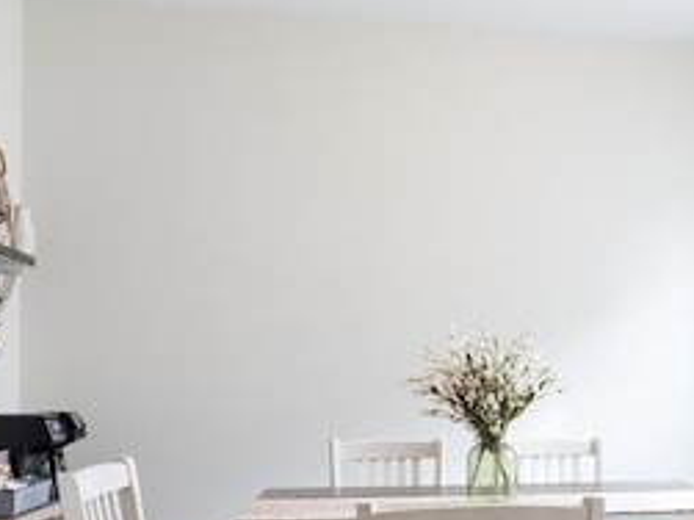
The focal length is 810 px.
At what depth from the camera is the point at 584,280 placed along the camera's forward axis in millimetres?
3623

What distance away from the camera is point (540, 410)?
3.52 metres

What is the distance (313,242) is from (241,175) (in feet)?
1.35

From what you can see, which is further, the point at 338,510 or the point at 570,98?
the point at 570,98

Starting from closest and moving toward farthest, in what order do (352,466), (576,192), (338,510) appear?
(338,510)
(352,466)
(576,192)

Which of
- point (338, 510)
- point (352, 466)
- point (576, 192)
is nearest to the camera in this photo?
point (338, 510)

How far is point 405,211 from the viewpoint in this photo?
3.68 metres

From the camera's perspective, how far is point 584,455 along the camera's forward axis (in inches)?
111

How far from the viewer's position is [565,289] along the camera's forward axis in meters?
3.62

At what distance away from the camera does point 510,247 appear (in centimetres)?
365

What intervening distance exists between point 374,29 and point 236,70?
24.6 inches

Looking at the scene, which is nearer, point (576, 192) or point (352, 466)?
point (352, 466)

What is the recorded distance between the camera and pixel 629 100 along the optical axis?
3.75 m

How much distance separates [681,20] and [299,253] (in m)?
1.97

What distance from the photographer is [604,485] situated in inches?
105

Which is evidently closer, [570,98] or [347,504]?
[347,504]

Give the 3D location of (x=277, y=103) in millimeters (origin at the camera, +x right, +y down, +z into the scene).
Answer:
(-261, -645, 3759)

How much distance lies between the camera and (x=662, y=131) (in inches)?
147

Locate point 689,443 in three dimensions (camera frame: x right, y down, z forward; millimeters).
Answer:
(1600, 848, 3489)

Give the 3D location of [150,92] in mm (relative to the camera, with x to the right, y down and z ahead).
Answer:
(-782, -669, 3783)

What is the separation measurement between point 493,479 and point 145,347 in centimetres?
185

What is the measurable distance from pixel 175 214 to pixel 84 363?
2.41 feet

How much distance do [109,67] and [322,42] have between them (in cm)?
89
